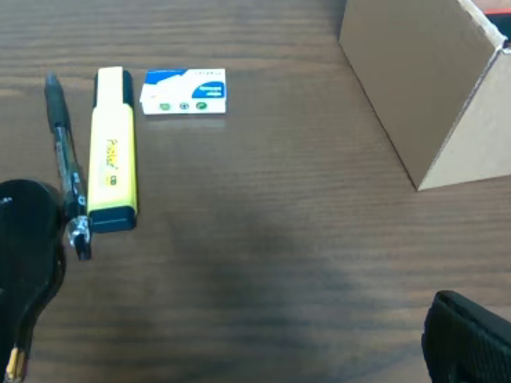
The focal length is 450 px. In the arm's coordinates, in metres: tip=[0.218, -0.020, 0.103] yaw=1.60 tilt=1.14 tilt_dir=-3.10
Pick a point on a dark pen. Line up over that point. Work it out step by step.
Dark pen: at (55, 105)
Going straight down, the gripper lands: below the picture
Gap right in the picture ≈ -0.103 m
Gap up in the picture ≈ 0.169 m
Picture right, in the arm's axes = (cos(yaw), sin(yaw)) = (cos(1.60), sin(1.60)) = (-0.029, 1.000)
Picture up, in the arm's axes = (-sin(yaw), cos(yaw)) = (-1.000, -0.029)
Move = gap right * picture right + gap up * picture up = -0.103 * (-0.029, 1.000) + 0.169 * (-1.000, -0.029) = (-0.166, -0.108) m
Target = tip + move = (0.218, -0.020) + (-0.166, -0.108) = (0.052, -0.128) m
Distance to move = sqrt((-0.166)^2 + (-0.108)^2) = 0.198 m
Lined up before the move (within 0.02 m)? 0.198 >= 0.02, so no
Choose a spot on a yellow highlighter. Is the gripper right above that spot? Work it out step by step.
Yellow highlighter: at (111, 156)
Going straight down, the gripper lands: below the picture
Gap right in the picture ≈ -0.059 m
Gap up in the picture ≈ 0.123 m
Picture right, in the arm's axes = (cos(yaw), sin(yaw)) = (cos(1.60), sin(1.60)) = (-0.029, 1.000)
Picture up, in the arm's axes = (-sin(yaw), cos(yaw)) = (-1.000, -0.029)
Move = gap right * picture right + gap up * picture up = -0.059 * (-0.029, 1.000) + 0.123 * (-1.000, -0.029) = (-0.121, -0.063) m
Target = tip + move = (0.218, -0.020) + (-0.121, -0.063) = (0.097, -0.083) m
Distance to move = sqrt((-0.121)^2 + (-0.063)^2) = 0.136 m
Lined up (within 0.02 m)? 0.136 >= 0.02, so no
